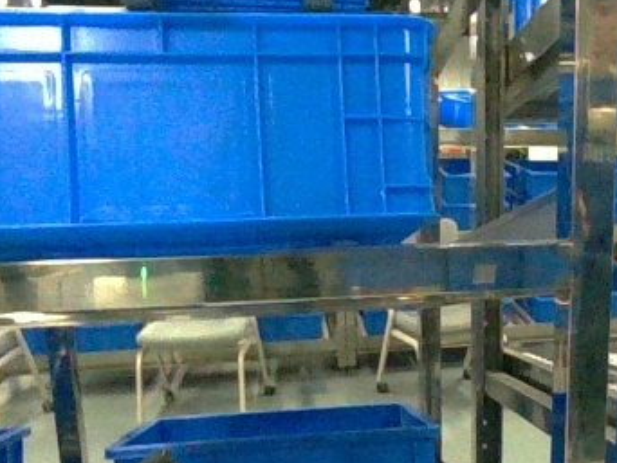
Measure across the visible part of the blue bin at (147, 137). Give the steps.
Actual size ≈ 18.4 cm
Edges: (147, 13), (147, 254)
Size in pixels = 254 − 13 = 241 px
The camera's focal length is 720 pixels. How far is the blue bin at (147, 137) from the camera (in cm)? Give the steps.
Distance = focal length × actual size ÷ size in pixels = 720 × 18.4 ÷ 241 = 55.0 cm
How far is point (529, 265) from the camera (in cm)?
59.5
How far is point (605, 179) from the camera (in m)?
0.60
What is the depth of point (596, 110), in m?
0.58
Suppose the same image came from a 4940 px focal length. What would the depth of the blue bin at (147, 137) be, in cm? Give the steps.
Distance = focal length × actual size ÷ size in pixels = 4940 × 18.4 ÷ 241 = 377.2 cm
